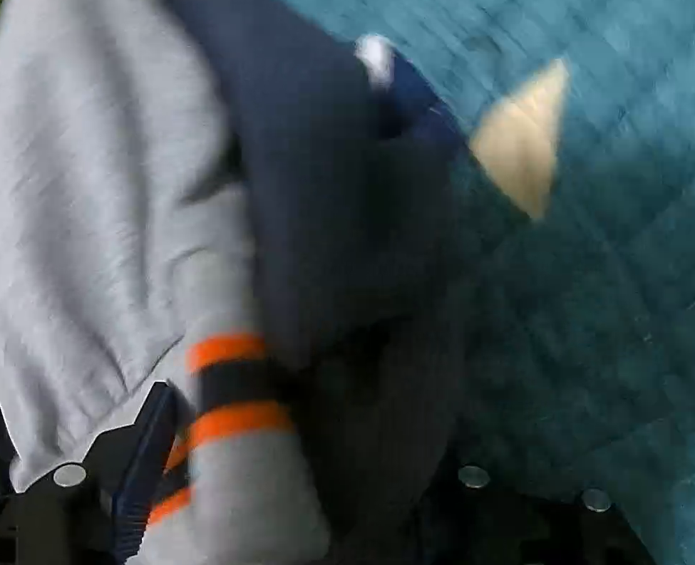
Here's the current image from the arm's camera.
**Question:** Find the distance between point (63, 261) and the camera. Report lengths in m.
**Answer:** The camera is 0.121 meters from point (63, 261).

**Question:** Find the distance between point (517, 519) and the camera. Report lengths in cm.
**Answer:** It's roughly 6.9 centimeters from the lens.

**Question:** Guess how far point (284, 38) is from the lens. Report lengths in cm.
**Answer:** I'd estimate 10.5 centimeters.

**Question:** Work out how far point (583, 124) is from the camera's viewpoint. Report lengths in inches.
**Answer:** 3.0 inches or so.

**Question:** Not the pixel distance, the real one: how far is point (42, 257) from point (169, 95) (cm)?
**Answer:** The distance is about 6.9 centimeters.

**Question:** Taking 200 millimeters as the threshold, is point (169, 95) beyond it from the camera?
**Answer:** No.

